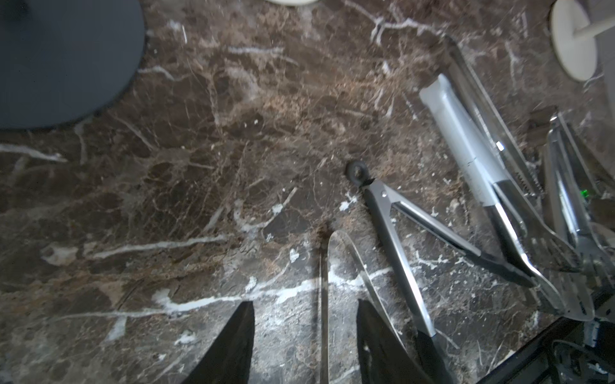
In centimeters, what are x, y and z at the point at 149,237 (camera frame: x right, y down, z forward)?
(-10.7, 3.0, 14.8)

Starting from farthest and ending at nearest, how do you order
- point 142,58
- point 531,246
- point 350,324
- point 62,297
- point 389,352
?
point 531,246 > point 350,324 > point 142,58 > point 62,297 > point 389,352

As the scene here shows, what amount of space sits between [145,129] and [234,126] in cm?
6.1

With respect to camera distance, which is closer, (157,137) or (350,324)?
(157,137)

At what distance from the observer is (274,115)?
0.606 feet

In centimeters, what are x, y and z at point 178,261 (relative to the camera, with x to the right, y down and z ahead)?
(-9.0, 4.7, 15.3)

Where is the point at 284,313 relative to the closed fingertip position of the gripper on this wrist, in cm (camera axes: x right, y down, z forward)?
(-1.6, 4.3, 8.0)

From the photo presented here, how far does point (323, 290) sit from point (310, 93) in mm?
166

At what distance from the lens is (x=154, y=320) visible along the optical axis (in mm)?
145

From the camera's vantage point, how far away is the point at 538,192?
0.967 ft

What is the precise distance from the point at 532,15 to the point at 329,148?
423 millimetres

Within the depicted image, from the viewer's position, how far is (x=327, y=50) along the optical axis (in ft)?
0.679

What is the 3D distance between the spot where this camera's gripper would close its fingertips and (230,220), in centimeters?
9.6

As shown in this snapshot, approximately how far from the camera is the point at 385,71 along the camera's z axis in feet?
0.753

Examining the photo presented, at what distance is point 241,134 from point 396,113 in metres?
0.164

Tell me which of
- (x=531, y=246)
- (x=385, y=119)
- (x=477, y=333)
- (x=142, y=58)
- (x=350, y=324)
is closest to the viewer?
(x=142, y=58)

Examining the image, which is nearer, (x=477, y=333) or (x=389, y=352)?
(x=389, y=352)

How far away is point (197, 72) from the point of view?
0.546 ft

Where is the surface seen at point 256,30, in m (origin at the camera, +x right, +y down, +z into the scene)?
(-0.042, -0.130, 0.185)

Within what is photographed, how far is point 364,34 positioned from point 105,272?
0.292m

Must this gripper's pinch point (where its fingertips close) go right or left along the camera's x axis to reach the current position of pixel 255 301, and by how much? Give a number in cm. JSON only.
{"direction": "left", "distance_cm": 3.9}

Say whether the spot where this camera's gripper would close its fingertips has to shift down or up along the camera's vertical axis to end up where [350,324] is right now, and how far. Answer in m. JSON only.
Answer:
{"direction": "down", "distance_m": 0.062}

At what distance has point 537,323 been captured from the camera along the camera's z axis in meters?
0.285

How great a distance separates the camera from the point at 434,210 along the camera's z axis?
238mm

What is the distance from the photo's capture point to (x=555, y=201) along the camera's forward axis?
289 mm

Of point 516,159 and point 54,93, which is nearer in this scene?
point 54,93

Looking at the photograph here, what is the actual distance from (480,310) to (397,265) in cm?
14.9
